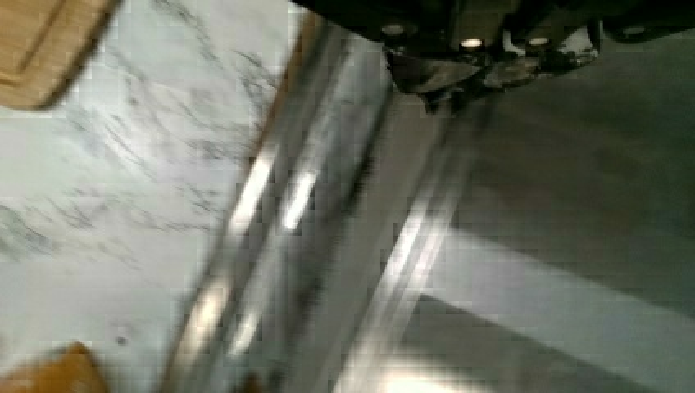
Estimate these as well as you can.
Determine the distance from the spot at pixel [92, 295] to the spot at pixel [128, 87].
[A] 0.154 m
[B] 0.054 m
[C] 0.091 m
[A] 0.154 m
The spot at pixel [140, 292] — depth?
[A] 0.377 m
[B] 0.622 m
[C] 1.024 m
[A] 0.377 m
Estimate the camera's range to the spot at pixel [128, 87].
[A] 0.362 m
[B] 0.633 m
[A] 0.362 m
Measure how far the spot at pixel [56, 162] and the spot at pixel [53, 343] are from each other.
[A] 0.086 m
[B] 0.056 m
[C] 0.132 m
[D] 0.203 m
[C] 0.132 m
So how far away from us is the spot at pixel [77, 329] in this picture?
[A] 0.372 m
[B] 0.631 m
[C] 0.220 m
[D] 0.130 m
[A] 0.372 m
